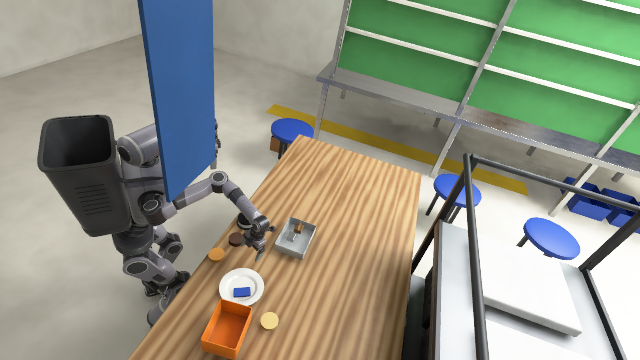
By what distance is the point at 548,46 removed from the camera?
118.48 inches

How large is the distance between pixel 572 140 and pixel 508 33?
141.5 centimetres

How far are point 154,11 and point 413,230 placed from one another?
170.4 cm

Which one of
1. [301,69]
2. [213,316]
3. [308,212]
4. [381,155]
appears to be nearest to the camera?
[213,316]

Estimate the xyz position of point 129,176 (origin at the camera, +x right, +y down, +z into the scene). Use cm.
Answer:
(-82.3, -1.5, 145.4)

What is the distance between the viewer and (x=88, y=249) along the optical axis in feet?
8.21

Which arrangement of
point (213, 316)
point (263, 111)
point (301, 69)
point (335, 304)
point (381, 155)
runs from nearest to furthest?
1. point (213, 316)
2. point (335, 304)
3. point (381, 155)
4. point (263, 111)
5. point (301, 69)

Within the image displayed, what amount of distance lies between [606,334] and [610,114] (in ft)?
8.76

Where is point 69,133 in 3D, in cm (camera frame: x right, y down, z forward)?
(-110.4, -20.5, 148.3)

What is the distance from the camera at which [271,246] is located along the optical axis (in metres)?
1.76

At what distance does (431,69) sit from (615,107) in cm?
169.5

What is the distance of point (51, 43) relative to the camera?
14.727 feet

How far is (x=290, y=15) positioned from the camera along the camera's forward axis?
5306mm

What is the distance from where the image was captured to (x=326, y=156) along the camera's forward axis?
2.49 meters

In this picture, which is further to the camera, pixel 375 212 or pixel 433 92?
pixel 433 92

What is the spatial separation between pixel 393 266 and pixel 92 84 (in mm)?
4484

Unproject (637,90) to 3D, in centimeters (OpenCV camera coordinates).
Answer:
(282.6, -79.7, 299.7)

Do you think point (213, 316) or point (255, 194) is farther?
point (255, 194)

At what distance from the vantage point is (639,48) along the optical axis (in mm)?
2829

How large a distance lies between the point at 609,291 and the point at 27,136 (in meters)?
5.78

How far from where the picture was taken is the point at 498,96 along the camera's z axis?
336.6 centimetres

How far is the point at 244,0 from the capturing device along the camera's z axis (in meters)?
5.39

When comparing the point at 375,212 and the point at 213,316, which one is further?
the point at 375,212
